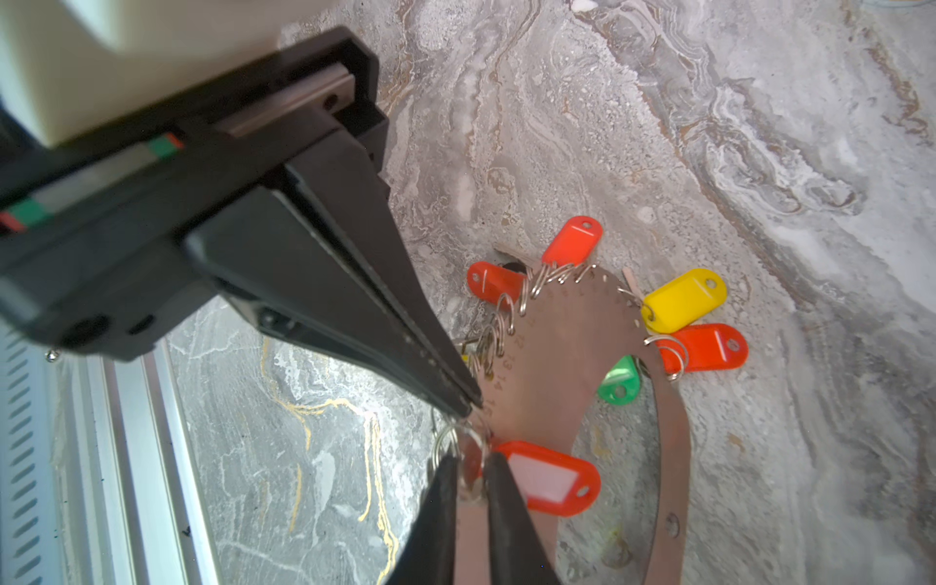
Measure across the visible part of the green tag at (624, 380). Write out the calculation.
Physical size ≈ 2.2 cm
Edges: (609, 403), (636, 364)
Size in pixels = √((636 - 609)² + (403 - 364)²) = 47 px
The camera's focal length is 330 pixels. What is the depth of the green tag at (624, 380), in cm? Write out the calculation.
Depth = focal length × physical size / size in pixels = 330 × 2.2 / 47 = 15.4 cm
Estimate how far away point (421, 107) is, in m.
0.255
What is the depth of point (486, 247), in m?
0.211
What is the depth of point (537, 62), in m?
0.248
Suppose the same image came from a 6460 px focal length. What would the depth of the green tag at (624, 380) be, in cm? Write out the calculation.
Depth = focal length × physical size / size in pixels = 6460 × 2.2 / 47 = 302.4 cm
